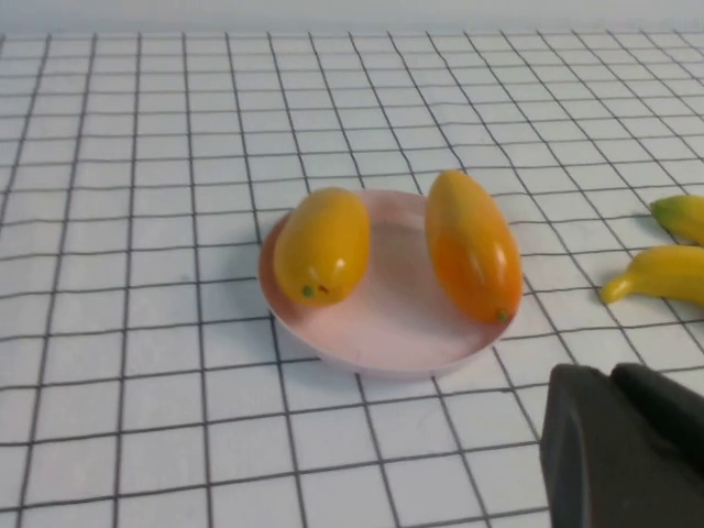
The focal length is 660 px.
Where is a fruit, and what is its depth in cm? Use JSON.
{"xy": [475, 257], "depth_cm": 42.8}
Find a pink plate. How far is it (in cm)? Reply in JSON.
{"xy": [397, 329], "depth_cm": 44.8}
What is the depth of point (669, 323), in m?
0.464
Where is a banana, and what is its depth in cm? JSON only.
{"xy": [668, 272], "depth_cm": 47.5}
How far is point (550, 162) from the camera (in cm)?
60.4
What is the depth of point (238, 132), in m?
0.615
